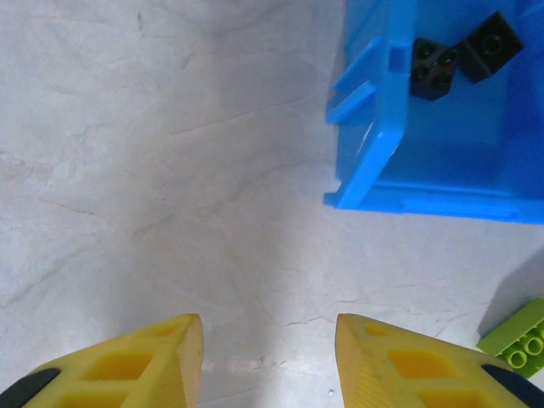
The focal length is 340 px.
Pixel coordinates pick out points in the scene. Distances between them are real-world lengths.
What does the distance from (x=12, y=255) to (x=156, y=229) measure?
103 millimetres

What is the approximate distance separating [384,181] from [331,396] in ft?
0.560

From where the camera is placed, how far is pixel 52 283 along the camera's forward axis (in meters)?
0.239

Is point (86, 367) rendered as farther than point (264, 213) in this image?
No

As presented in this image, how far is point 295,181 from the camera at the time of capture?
25.1cm

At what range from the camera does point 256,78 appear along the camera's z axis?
0.244 metres

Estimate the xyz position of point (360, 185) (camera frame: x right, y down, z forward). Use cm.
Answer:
(4.6, -1.0, 17.6)

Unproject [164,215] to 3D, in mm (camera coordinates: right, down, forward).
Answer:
(-78, 8, 244)

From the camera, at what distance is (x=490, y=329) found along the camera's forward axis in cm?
27.1

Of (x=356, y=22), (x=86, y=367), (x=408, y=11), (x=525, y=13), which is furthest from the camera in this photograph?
(x=525, y=13)

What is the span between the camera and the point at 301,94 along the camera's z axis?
0.813 feet

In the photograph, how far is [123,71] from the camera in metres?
0.236

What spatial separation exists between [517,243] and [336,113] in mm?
188

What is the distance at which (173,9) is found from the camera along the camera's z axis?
0.775ft

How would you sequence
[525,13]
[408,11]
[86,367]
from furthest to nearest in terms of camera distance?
[525,13] → [408,11] → [86,367]

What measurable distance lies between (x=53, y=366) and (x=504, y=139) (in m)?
0.303

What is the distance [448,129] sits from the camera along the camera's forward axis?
257 mm

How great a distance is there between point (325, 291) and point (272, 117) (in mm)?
135

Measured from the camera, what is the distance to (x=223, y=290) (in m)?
0.250

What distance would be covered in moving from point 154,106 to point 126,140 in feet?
0.102

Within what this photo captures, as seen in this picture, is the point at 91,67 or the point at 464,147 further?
the point at 464,147

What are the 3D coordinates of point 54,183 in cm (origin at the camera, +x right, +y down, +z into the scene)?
(-15.4, -1.5, 23.6)

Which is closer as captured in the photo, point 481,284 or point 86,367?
point 86,367
